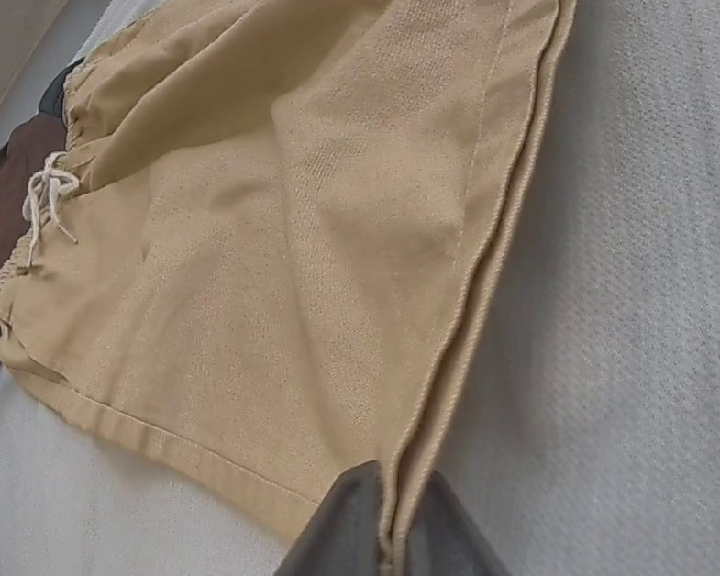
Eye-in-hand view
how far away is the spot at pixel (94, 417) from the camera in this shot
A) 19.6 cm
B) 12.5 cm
A
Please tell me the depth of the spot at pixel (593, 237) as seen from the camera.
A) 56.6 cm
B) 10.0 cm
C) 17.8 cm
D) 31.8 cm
B
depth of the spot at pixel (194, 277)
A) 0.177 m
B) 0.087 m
A
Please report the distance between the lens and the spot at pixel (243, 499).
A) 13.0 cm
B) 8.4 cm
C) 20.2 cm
A
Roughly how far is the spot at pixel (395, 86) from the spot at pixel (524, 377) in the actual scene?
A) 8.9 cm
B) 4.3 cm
A
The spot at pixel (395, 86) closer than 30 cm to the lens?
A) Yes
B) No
A
